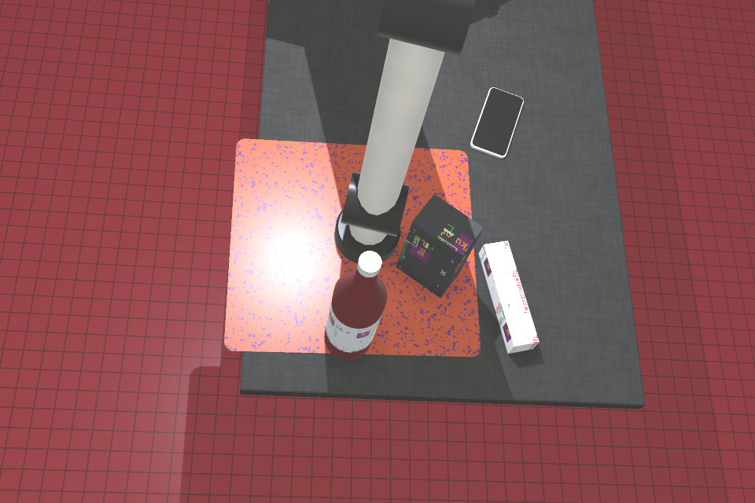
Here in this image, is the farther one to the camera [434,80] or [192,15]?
[192,15]

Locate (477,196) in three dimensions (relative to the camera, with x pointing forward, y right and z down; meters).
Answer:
(1.502, 0.177, -0.098)

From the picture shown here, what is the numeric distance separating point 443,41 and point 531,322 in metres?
0.619

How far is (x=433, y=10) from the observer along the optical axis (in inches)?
33.96

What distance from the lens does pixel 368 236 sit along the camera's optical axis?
136.8 cm

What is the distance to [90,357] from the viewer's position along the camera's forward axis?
2.216 metres

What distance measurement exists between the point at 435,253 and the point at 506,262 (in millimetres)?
167

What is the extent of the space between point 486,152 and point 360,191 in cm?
36.0

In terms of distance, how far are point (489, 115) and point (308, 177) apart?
360 millimetres

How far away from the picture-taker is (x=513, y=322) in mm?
1369

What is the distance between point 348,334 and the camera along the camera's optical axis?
1.238 metres

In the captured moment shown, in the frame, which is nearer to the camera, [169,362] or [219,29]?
[169,362]

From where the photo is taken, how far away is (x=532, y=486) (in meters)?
2.223

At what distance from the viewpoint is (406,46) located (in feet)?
3.026

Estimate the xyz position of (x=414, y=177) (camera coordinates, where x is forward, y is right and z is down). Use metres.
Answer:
(1.501, 0.066, -0.131)

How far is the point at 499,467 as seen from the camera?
2233 millimetres

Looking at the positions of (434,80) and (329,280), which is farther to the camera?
(329,280)
